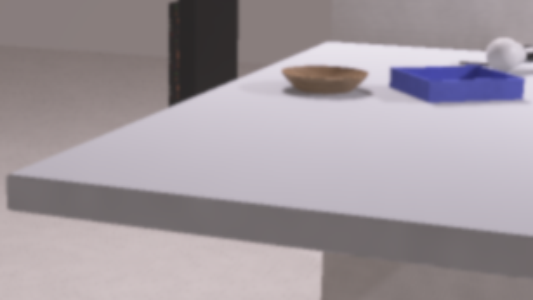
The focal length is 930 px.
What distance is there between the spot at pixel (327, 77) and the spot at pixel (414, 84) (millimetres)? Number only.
128
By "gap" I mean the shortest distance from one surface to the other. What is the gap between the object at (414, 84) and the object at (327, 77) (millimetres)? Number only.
33
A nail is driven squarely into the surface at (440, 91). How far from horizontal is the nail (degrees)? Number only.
1
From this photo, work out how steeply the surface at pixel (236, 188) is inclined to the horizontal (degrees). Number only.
0
